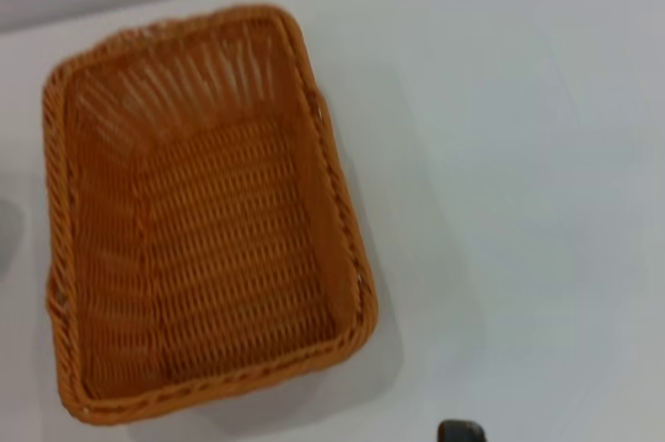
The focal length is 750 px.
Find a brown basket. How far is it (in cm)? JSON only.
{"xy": [212, 275], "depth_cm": 55.2}
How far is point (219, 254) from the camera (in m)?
0.56
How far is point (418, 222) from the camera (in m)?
0.56
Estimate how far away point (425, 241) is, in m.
0.55
